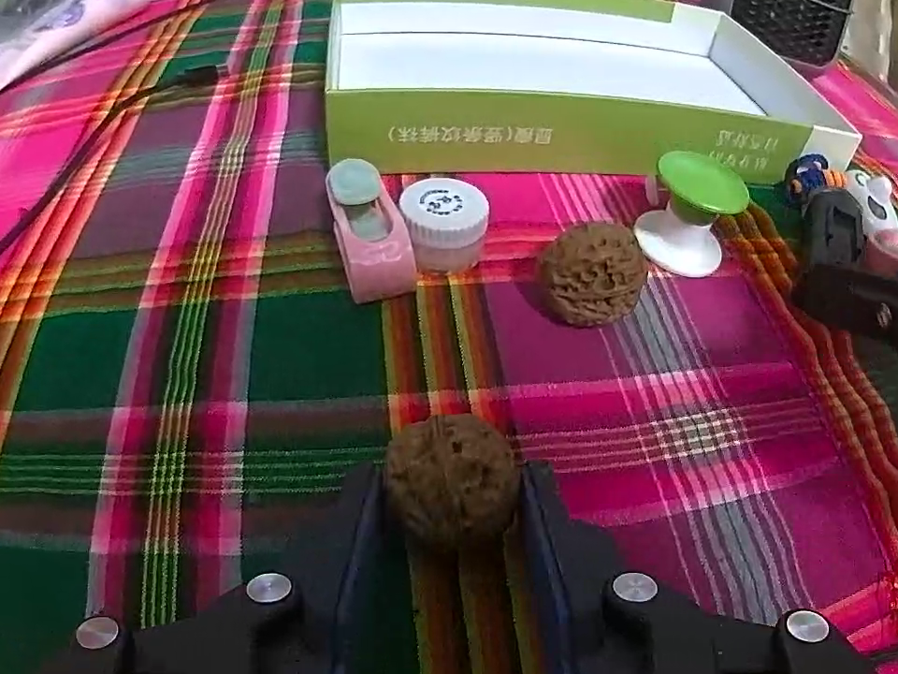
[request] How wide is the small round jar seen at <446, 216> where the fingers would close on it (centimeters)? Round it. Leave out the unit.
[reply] 2
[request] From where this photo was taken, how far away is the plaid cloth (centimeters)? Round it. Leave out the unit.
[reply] 13
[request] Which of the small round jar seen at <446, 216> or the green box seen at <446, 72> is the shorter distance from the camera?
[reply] small round jar
